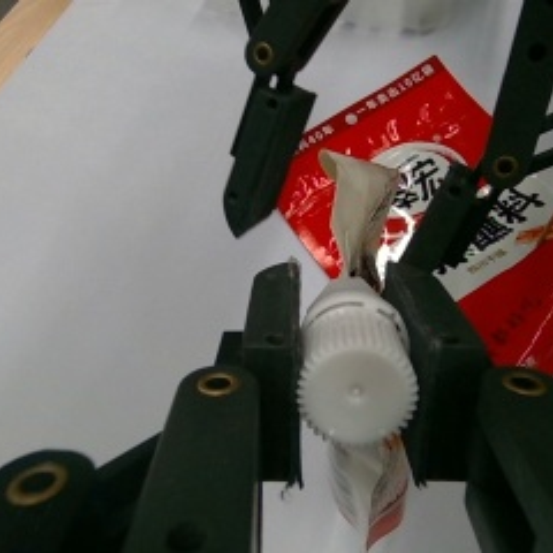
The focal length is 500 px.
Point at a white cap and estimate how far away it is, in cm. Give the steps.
Pixel: (355, 388)
Opposite edges: (305, 361), (408, 361)
Apparent size = 408 - 305 = 103 px
Physical size: about 1.7 cm
Depth = focal length * physical size / apparent size = 500 * 1.7 / 103 = 8.3 cm
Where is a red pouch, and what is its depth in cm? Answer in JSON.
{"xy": [540, 282], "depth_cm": 26.7}
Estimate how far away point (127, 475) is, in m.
0.067
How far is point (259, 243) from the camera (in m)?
0.322
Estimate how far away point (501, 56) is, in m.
0.374
